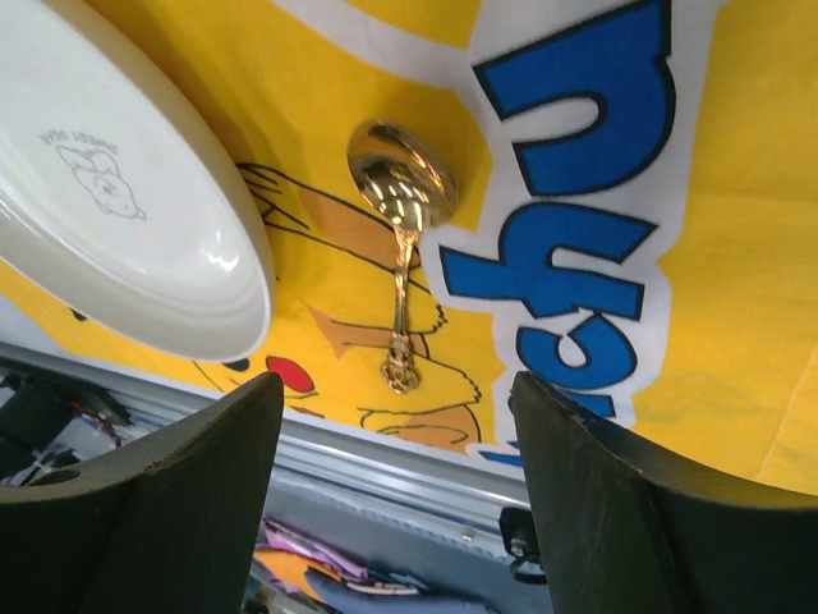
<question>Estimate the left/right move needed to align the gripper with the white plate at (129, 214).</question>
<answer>5 in left</answer>
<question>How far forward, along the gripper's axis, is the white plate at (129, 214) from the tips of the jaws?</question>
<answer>4 in</answer>
